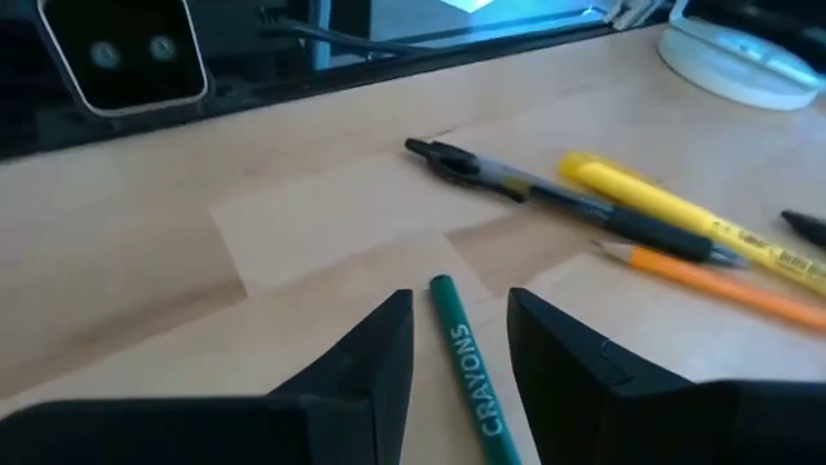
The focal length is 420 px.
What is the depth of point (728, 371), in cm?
13.4
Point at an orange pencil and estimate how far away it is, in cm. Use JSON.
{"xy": [643, 258], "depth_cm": 15.7}
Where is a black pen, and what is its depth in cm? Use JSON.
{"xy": [460, 167], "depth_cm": 17.4}
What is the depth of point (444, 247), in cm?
15.2
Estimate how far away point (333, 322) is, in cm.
12.7
